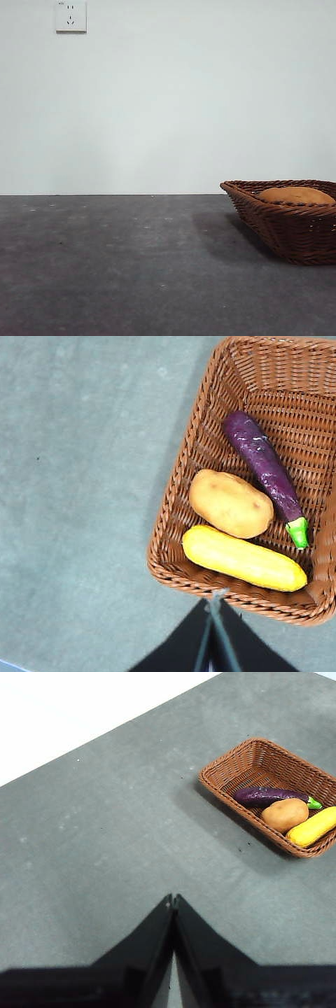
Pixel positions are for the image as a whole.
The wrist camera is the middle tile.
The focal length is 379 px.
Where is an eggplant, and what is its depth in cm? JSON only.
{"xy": [263, 467], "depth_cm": 39.1}
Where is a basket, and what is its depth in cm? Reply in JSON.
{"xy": [309, 432], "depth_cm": 43.8}
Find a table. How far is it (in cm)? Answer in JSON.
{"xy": [51, 457], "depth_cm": 50.6}
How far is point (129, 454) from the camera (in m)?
0.484
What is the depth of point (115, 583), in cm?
44.8
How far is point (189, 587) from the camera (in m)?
0.362
